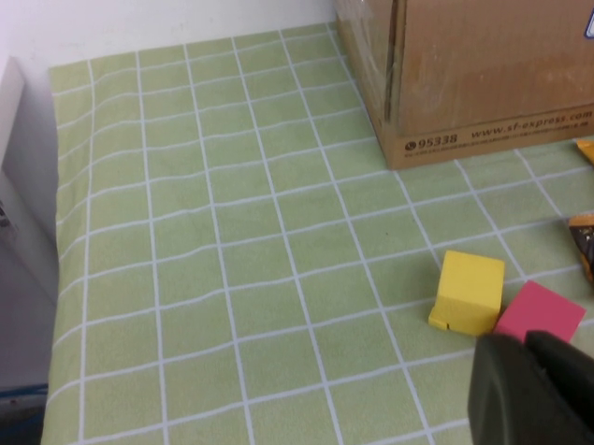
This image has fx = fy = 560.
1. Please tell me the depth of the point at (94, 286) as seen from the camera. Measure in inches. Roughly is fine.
~16 inches.
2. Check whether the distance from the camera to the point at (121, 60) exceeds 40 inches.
No.
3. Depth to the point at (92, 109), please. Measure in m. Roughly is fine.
~0.56 meters.
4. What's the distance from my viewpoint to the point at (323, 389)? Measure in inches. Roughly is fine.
~14 inches.
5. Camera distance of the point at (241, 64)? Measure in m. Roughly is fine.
~0.58 meters.
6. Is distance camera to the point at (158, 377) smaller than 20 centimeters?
No.
